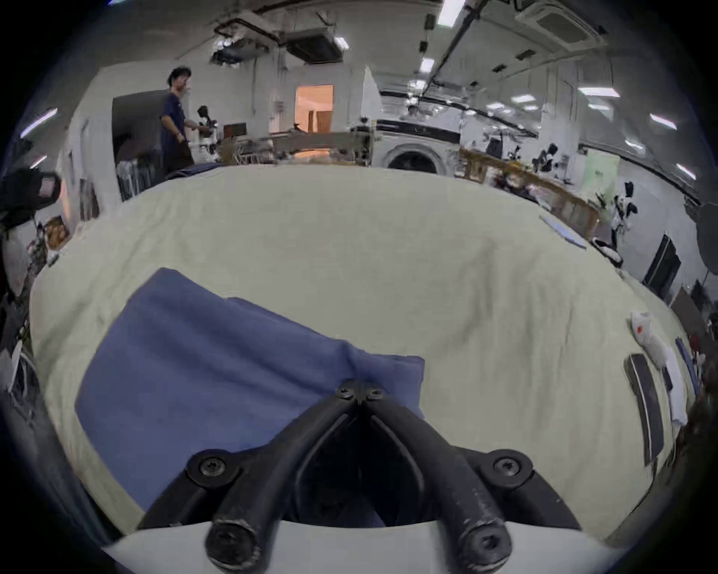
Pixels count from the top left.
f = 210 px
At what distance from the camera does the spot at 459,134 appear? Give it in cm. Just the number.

107.0

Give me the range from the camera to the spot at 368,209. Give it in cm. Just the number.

35.8

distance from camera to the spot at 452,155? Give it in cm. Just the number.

115.2

